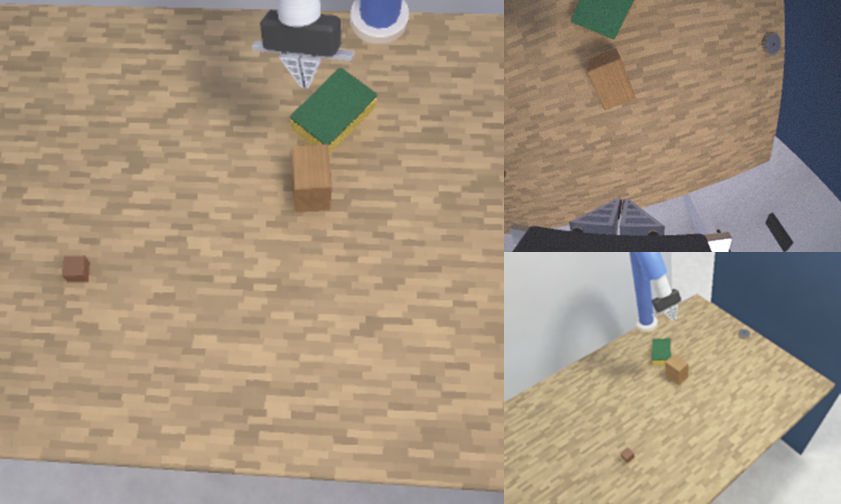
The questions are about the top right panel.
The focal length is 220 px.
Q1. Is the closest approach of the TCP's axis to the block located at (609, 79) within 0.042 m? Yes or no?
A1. No

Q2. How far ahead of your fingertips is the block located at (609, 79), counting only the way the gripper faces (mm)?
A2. Approximately 177 mm

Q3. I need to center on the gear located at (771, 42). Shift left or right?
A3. Right

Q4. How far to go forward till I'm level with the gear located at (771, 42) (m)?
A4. Approximately 0.275 m

